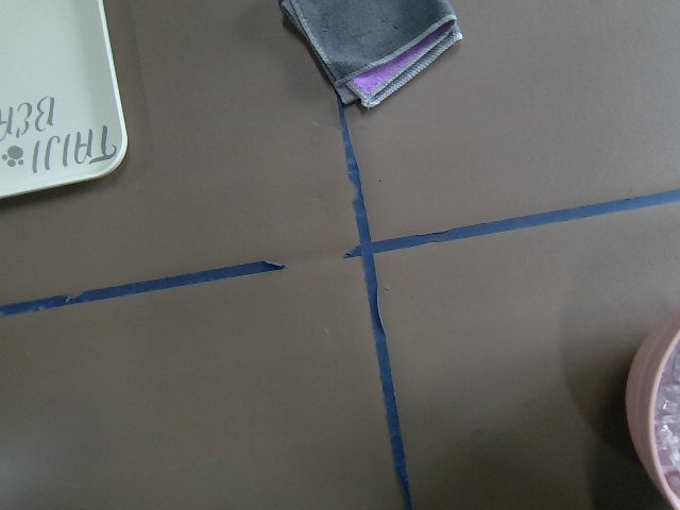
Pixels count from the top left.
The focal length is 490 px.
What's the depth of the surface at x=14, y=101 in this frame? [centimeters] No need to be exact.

About 45 centimeters from the camera.

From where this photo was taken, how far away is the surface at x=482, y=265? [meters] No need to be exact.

Looks like 0.43 meters.

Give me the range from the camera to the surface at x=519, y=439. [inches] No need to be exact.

16 inches.

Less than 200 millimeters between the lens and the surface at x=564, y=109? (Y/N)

N

